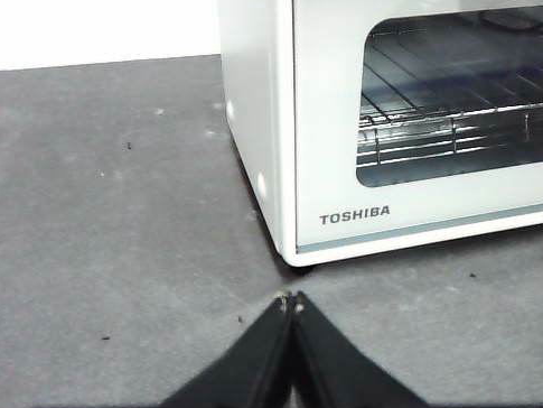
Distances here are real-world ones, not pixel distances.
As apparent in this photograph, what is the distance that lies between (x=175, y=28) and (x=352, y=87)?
0.530 m

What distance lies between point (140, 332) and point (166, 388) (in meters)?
0.043

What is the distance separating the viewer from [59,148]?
1.581ft

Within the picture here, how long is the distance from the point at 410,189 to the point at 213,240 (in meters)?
0.143

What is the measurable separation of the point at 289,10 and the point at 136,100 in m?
0.404

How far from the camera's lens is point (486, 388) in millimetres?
243

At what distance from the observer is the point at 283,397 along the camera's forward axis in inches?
4.22

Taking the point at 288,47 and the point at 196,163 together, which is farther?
the point at 196,163

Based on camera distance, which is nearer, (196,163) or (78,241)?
(78,241)

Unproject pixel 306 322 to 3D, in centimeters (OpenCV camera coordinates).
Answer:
(0.7, 2.5, 10.9)

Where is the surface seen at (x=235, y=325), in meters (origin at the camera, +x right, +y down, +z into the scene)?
(-0.020, 0.068, 0.285)

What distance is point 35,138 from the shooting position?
0.503 metres

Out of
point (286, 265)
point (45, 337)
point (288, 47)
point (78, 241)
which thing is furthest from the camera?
point (78, 241)

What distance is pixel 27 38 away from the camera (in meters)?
0.670

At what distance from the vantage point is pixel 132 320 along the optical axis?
0.959 feet

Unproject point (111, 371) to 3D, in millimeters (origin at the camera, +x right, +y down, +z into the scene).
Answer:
(-81, 85, 263)

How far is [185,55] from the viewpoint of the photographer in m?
0.721

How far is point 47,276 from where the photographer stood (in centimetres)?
32.8

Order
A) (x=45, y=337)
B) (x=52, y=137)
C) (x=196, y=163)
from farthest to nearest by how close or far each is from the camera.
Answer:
(x=52, y=137)
(x=196, y=163)
(x=45, y=337)

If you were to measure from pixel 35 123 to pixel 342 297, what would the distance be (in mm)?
391

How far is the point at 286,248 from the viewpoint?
277mm

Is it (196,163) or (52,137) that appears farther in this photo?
(52,137)

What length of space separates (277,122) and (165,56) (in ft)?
1.730
